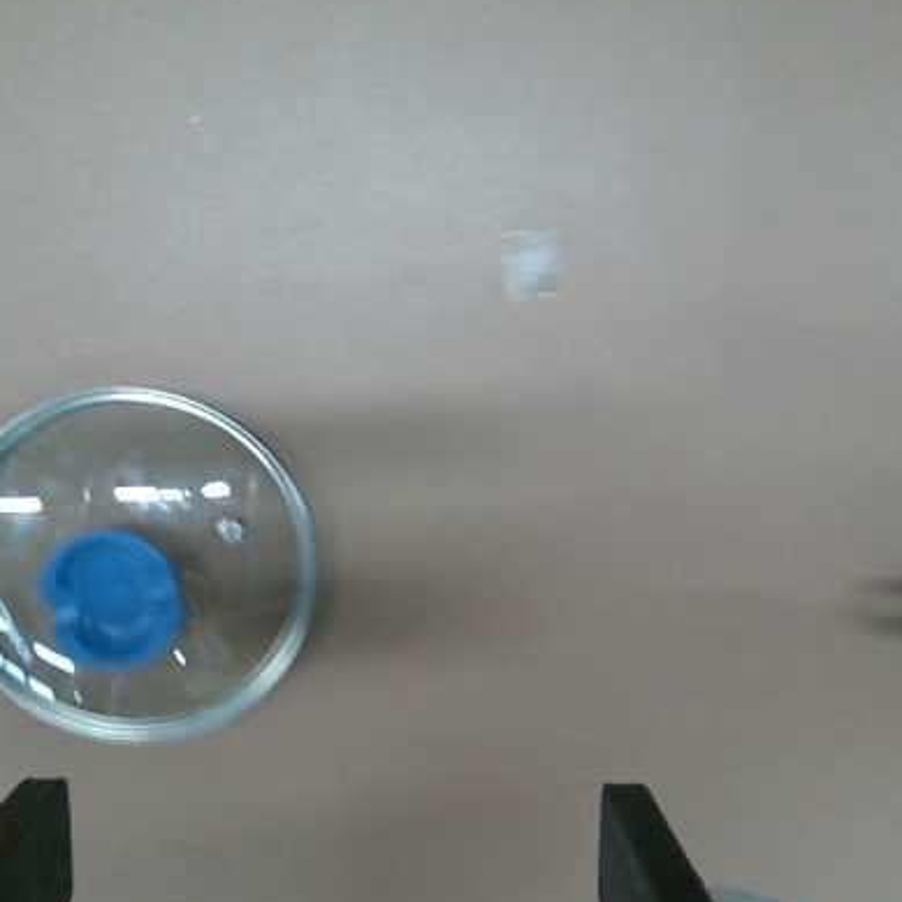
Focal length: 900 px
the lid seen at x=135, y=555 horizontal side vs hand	left
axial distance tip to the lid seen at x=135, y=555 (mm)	223
